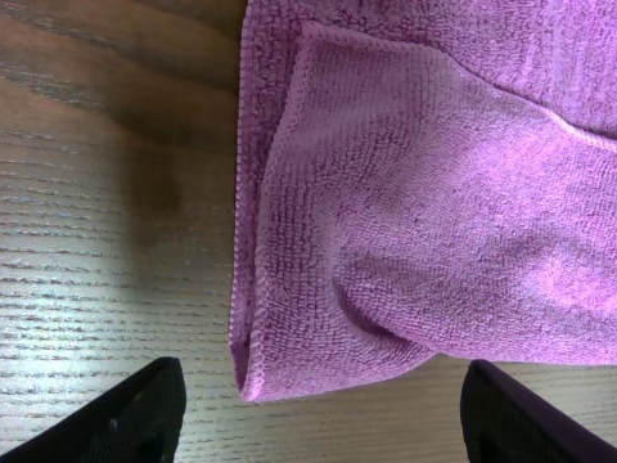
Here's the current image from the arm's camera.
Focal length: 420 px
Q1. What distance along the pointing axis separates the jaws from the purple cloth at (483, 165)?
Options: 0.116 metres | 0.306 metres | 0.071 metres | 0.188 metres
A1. 0.071 metres

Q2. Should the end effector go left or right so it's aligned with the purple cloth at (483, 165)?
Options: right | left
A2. right

